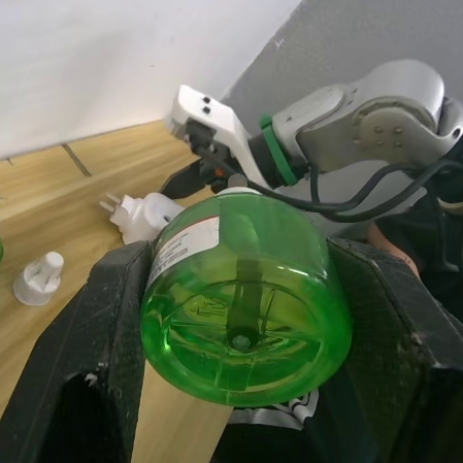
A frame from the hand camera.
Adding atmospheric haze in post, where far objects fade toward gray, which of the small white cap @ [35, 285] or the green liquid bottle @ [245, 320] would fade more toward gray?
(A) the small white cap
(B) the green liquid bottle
A
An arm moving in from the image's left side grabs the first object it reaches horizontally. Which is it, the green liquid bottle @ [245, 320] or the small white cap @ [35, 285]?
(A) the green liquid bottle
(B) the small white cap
B
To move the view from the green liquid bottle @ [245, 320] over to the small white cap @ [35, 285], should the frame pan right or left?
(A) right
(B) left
B
